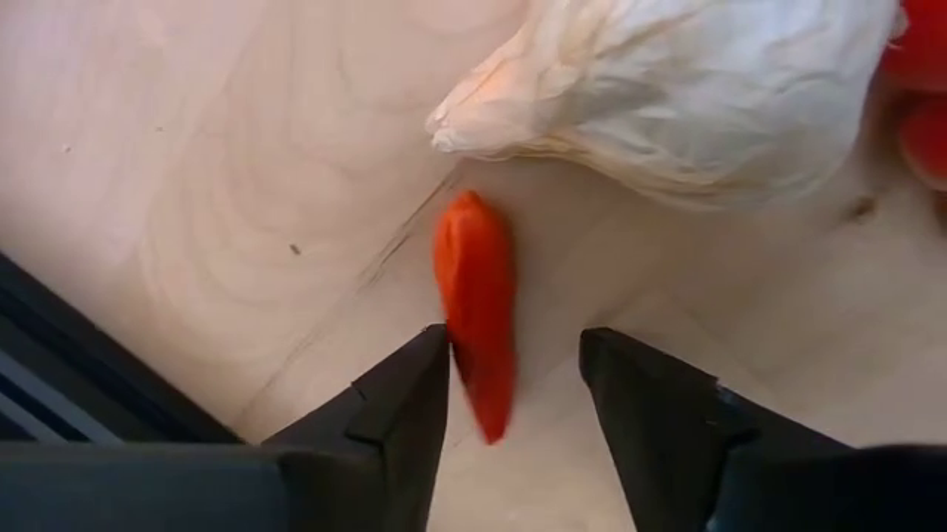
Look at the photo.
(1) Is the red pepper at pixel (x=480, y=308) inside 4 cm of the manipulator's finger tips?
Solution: Yes.
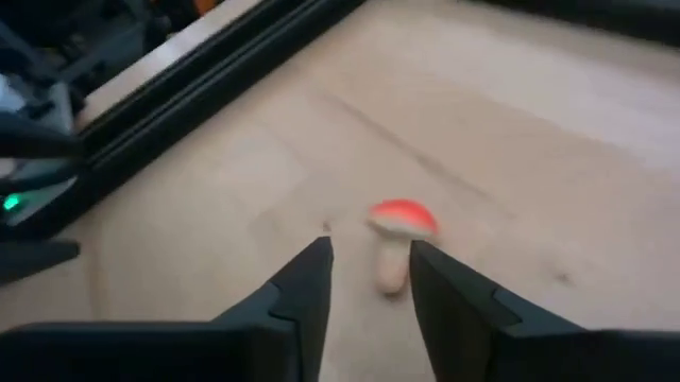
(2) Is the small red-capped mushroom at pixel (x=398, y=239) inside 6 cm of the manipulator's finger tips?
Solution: Yes.
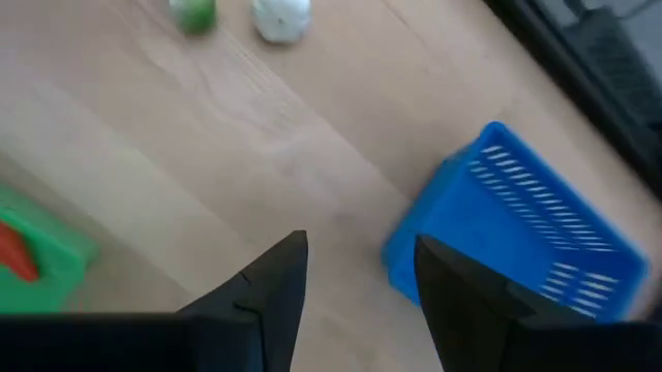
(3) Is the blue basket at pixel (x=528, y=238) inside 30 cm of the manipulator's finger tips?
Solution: Yes.
